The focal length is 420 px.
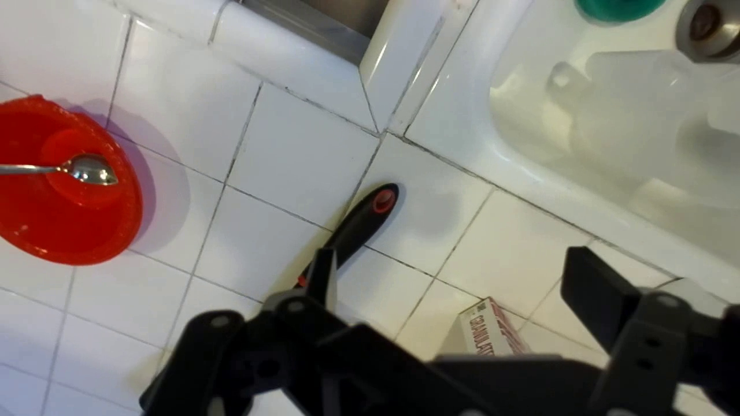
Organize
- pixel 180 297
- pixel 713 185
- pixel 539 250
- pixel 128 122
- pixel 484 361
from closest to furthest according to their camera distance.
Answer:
1. pixel 484 361
2. pixel 128 122
3. pixel 539 250
4. pixel 180 297
5. pixel 713 185

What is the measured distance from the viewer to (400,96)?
35.4 cm

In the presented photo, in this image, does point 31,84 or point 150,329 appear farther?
point 150,329

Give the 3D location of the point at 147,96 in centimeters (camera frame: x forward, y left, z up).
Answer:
(36.6, 19.5, 9.9)

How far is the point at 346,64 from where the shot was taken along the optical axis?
35.0 cm

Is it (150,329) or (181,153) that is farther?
(150,329)

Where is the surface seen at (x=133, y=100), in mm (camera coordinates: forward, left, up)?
(368, 208, 96)

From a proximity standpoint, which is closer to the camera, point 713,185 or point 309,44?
point 309,44

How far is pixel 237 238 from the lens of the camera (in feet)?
1.377

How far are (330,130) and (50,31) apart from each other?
9.48 inches

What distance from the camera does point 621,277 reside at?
0.130 metres

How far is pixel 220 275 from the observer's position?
43.8 cm

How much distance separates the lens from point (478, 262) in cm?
42.3

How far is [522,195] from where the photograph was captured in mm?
394

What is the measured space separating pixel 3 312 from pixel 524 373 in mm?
596

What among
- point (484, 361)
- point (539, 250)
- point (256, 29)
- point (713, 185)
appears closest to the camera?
point (484, 361)

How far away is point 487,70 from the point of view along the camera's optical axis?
0.348 meters

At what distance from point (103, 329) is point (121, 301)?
0.051 metres

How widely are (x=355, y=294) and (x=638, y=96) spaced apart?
0.433 meters

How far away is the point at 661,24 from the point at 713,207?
24.2cm

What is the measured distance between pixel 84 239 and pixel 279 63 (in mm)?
246

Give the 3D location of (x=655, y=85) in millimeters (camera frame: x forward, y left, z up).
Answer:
(530, -353, 158)

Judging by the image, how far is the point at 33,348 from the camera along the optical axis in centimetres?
49.8
